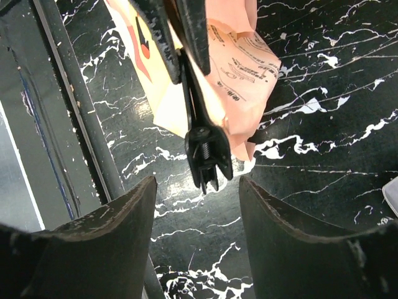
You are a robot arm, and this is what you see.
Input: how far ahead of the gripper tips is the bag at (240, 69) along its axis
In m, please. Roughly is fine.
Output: 0.07 m.
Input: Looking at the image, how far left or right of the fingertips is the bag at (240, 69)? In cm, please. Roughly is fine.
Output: 3 cm right.
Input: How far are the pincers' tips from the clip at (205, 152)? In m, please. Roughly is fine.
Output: 0.02 m.
